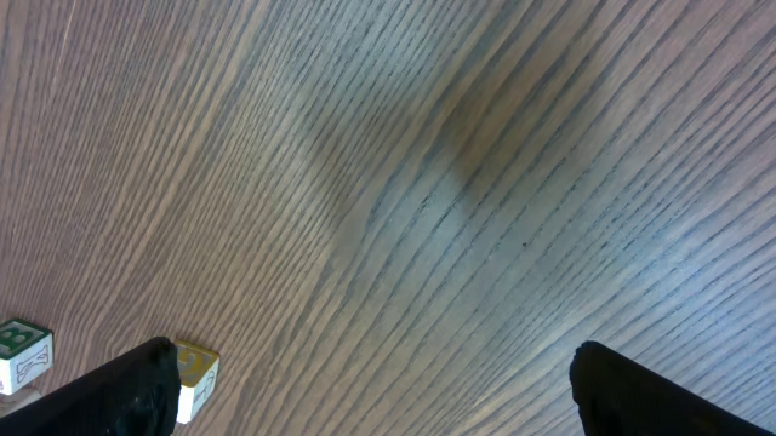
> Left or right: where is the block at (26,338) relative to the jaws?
Left for the block at (26,338).
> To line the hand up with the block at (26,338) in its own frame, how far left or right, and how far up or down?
Go 0.238 m to the left and 0.109 m down.
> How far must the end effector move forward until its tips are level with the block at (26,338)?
It's 0.127 m.
